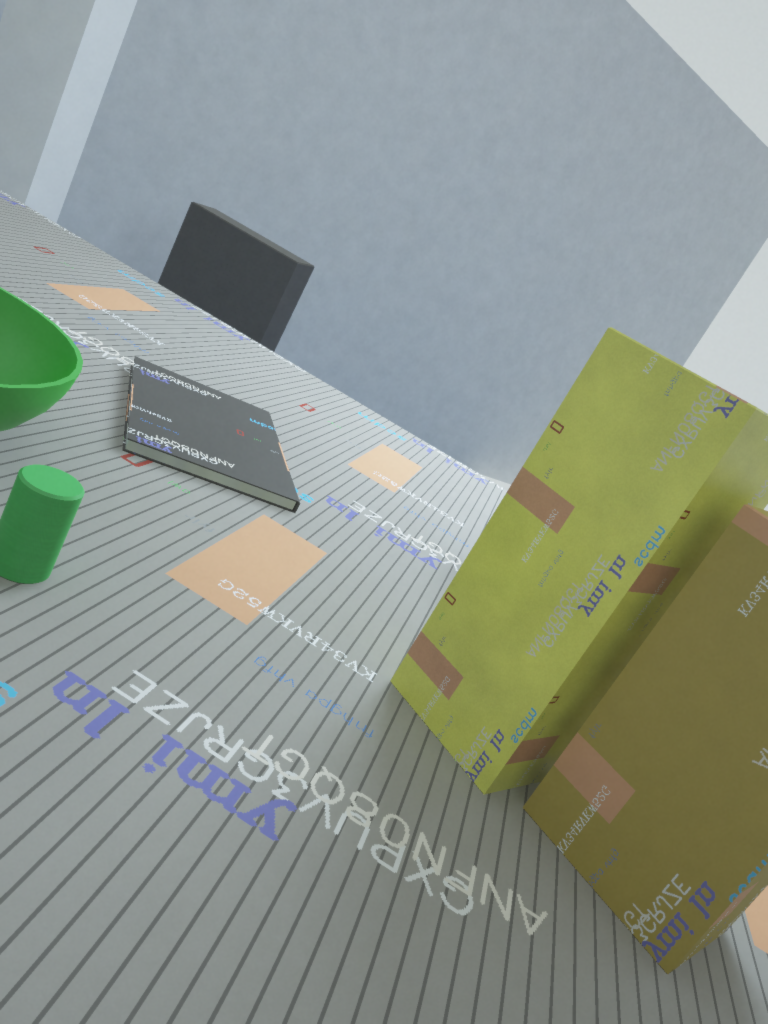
<question>What's the depth of the book near 206,435 in this frame? Answer in cm.</question>
<answer>56.6 cm</answer>
<question>What's the depth of the surface at 599,690 in this frame? Answer in cm.</question>
<answer>37.3 cm</answer>
<question>What's the depth of the cylinder near 37,522 in this frame? Answer in cm.</question>
<answer>32.0 cm</answer>
